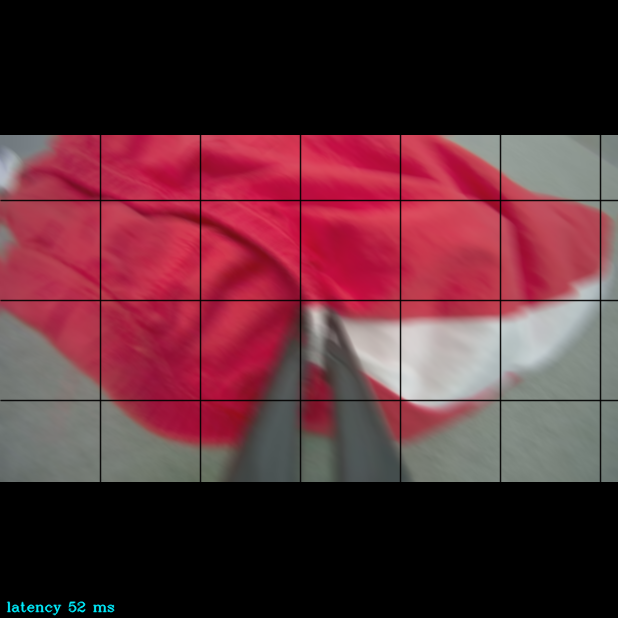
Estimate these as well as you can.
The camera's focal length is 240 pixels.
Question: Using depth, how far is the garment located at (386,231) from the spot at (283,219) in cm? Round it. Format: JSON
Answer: {"value_cm": 4}

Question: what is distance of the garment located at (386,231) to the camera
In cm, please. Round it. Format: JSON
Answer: {"value_cm": 9}

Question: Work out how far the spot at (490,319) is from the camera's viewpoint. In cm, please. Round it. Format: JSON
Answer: {"value_cm": 9}

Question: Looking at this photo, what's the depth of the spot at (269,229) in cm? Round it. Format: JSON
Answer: {"value_cm": 10}

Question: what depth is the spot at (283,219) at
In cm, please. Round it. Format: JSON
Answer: {"value_cm": 10}

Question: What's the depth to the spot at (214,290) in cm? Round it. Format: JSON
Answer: {"value_cm": 10}

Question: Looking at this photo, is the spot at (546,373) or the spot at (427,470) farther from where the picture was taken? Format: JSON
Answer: {"value": "spot at (546,373)"}

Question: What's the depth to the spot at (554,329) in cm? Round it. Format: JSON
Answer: {"value_cm": 12}

